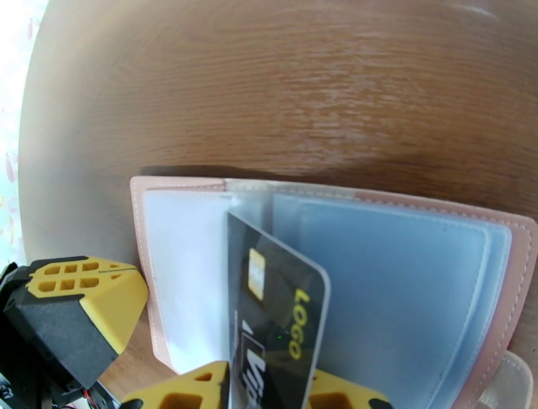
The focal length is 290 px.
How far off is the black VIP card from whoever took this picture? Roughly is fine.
6 centimetres

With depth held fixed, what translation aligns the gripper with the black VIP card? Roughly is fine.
right 0 centimetres; up 4 centimetres

